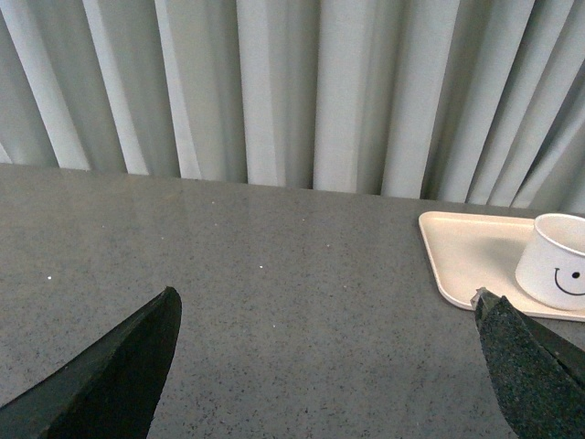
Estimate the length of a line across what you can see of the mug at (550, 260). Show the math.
Real size ≈ 11.7 cm
Opposite edges: (550, 213), (550, 306)
Apparent size = 306 - 213 = 93 px
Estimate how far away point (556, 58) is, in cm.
51.3
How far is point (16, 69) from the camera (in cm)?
65.9
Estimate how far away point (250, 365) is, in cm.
35.8
